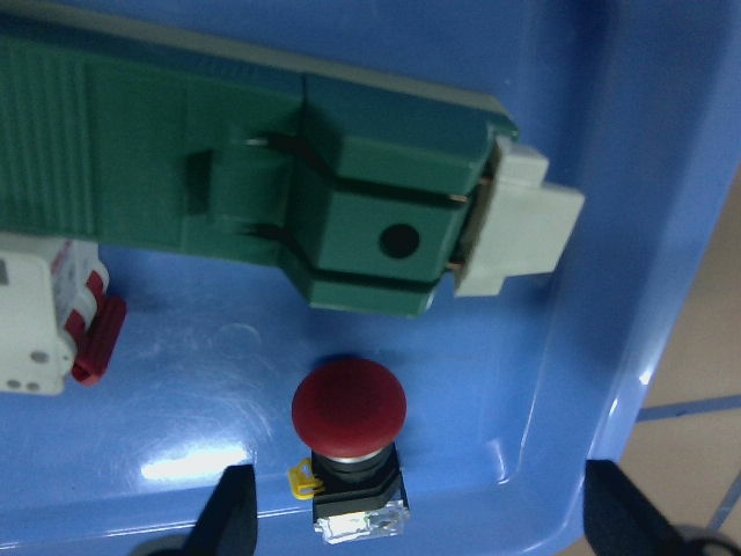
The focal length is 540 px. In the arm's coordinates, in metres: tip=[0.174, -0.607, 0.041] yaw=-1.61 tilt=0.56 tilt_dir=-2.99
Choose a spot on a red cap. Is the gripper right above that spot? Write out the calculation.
Red cap: pixel (351, 402)
Spot straight below the gripper: (404, 420)
Offset right in the picture ≈ -0.016 m
Offset up in the picture ≈ 0.006 m
Picture right, in the arm's axes = (cos(yaw), sin(yaw)) = (cos(-1.61), sin(-1.61)) = (-0.039, -0.999)
Picture up, in the arm's axes = (-sin(yaw), cos(yaw)) = (0.999, -0.039)
Move = offset right * picture right + offset up * picture up = -0.016 * (-0.039, -0.999) + 0.006 * (0.999, -0.039) = (0.007, 0.016) m
Target = tip + move = (0.174, -0.607) + (0.007, 0.016) = (0.181, -0.591) m
Distance to move = sqrt(0.007^2 + 0.016^2) = 0.017 m
Lined up (within 0.02 m)? 0.017 < 0.02, so yes
